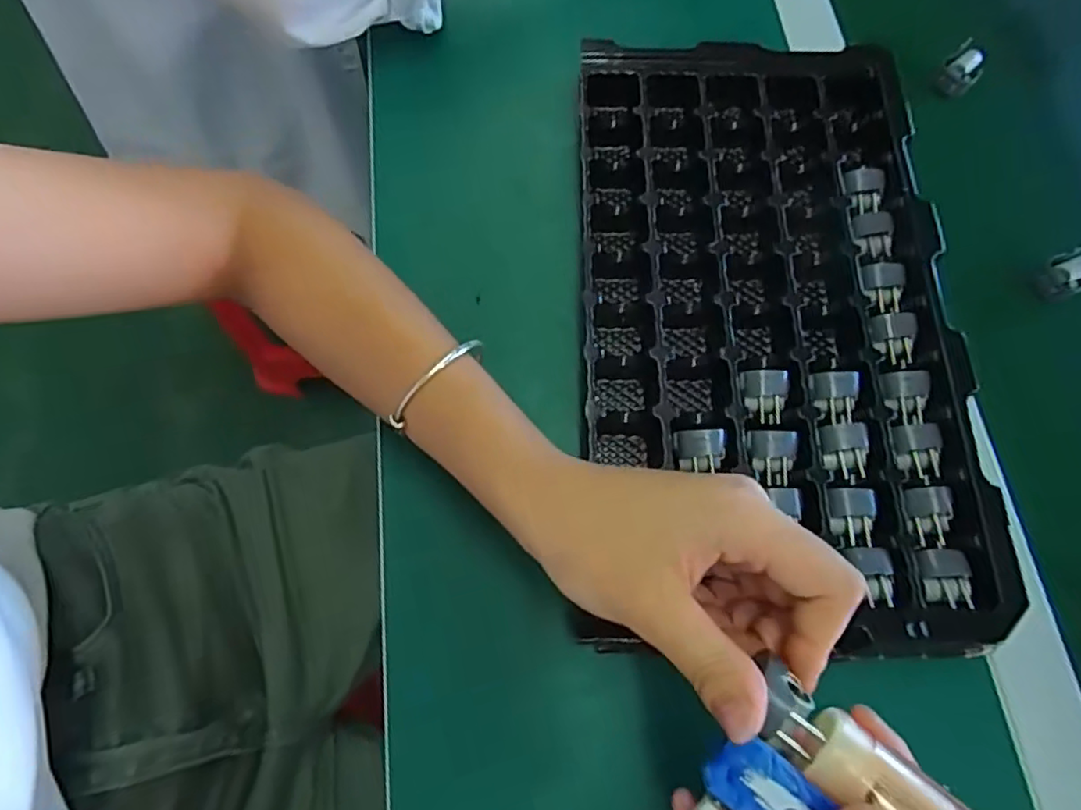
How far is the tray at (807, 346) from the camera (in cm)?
34.6
